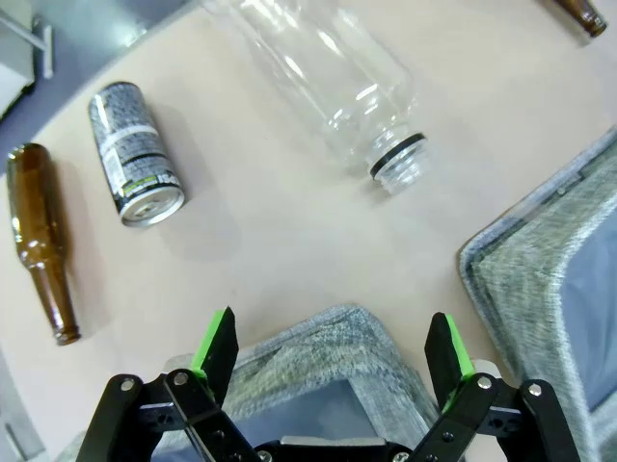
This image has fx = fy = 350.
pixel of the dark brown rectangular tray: no dark brown rectangular tray in view
dark can position in the image: [135, 154]
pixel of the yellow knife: not in this picture
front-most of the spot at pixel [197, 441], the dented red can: dented red can not found
